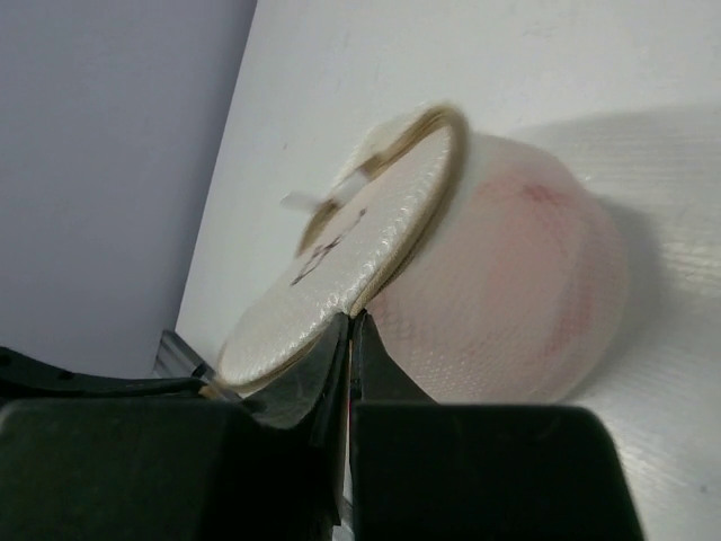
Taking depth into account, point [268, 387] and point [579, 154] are 25 cm apart.
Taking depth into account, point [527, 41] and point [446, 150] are 20 cm apart.
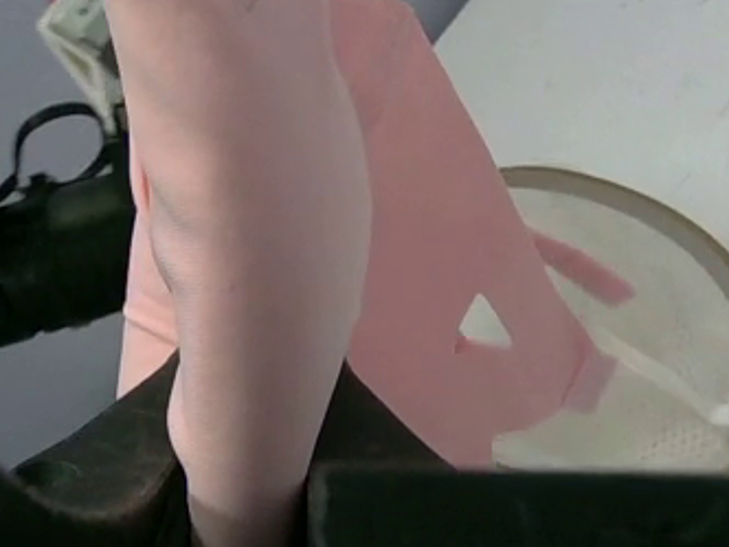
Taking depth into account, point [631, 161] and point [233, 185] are 52 cm apart.
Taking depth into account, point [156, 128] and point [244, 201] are 1 cm apart.
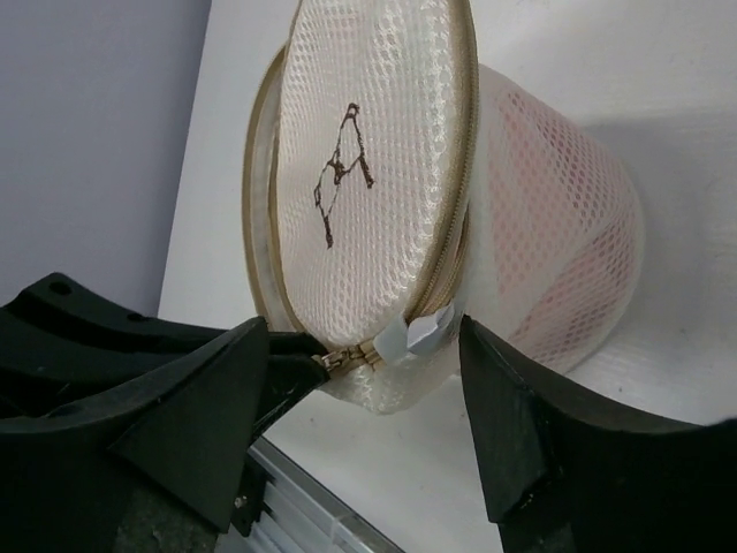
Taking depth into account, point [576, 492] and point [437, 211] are 8 cm apart.
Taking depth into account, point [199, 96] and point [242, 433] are 66 cm apart.
